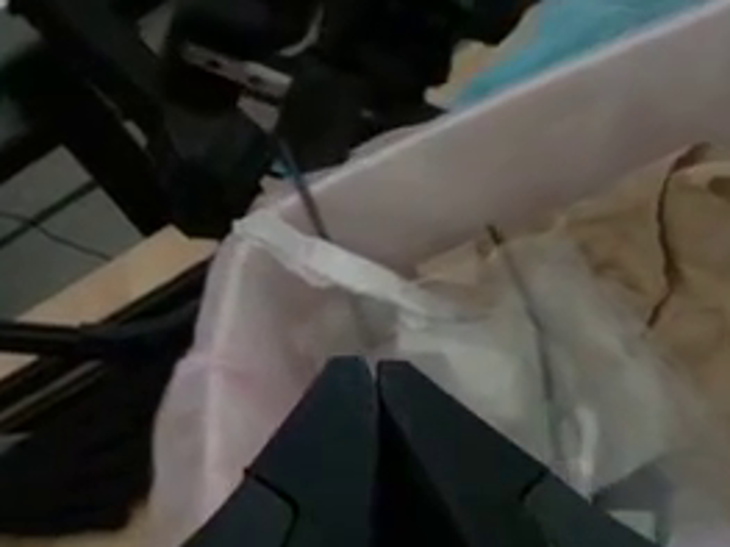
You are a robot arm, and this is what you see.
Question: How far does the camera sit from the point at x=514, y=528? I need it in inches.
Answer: 2.6 inches

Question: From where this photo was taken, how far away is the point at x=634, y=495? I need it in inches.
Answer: 10.5 inches

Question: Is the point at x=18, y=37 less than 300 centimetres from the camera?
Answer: yes

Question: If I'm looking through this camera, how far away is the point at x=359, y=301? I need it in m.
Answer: 0.320 metres

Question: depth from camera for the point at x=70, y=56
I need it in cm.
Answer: 62.5 centimetres

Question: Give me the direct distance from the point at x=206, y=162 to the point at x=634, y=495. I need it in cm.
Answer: 44.9 centimetres

